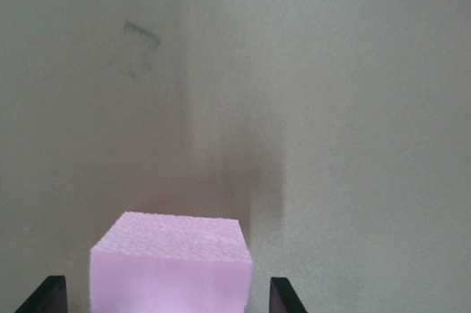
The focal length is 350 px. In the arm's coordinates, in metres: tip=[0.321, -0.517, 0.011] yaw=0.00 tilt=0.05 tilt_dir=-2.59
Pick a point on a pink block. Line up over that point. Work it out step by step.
Pink block: at (170, 276)
Going straight down, the gripper lands at: (168, 296)
Gap right in the image ≈ 0.006 m
Gap up in the image ≈ 0.027 m
Image right, in the arm's axes = (cos(yaw), sin(yaw)) = (cos(0.00), sin(0.00)) = (1.000, 0.000)
Image up, in the arm's axes = (-sin(yaw), cos(yaw)) = (0.000, 1.000)
Move = gap right × image right + gap up × image up = 0.006 × (1.000, 0.000) + 0.027 × (0.000, 1.000) = (0.006, 0.027) m
Target = tip + move = (0.321, -0.517) + (0.006, 0.027) = (0.327, -0.490) m
Distance to move = √(0.006² + 0.027²) = 0.028 m
Already lined up (within 0.02 m)? 0.028 ≥ 0.02, so no
